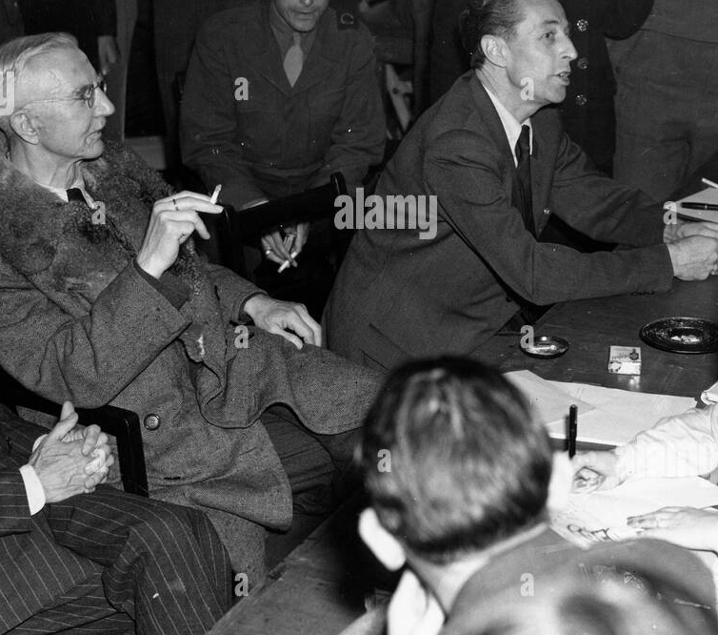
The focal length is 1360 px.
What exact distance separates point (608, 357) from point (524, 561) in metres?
1.30

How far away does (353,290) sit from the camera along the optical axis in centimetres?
336

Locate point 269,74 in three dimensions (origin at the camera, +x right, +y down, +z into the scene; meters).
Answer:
(-0.29, -0.78, 4.34)

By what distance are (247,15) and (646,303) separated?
1.82m

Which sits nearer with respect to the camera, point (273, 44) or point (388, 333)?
point (388, 333)

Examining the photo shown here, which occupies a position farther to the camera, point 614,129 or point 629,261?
point 614,129

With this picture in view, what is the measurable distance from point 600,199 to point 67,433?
160 centimetres

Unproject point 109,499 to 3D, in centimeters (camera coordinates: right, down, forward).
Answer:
(-50, 36, 275)

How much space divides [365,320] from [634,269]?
25.9 inches

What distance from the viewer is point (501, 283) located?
335 centimetres

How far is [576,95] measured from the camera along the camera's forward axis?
423cm

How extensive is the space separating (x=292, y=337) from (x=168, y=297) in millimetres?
474

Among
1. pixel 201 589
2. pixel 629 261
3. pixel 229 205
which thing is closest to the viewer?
pixel 201 589

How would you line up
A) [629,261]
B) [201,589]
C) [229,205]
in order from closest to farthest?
[201,589] → [629,261] → [229,205]

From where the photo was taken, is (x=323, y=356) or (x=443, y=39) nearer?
(x=323, y=356)

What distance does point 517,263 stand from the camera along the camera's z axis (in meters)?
3.15

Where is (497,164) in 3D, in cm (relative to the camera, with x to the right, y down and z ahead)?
(33, -36, 323)

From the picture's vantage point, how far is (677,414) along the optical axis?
2.58 meters

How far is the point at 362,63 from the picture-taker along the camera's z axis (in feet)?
14.8

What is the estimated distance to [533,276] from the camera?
3.15m

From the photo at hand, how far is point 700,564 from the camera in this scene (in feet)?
6.70

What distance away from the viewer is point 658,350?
293cm

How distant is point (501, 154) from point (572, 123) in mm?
1102
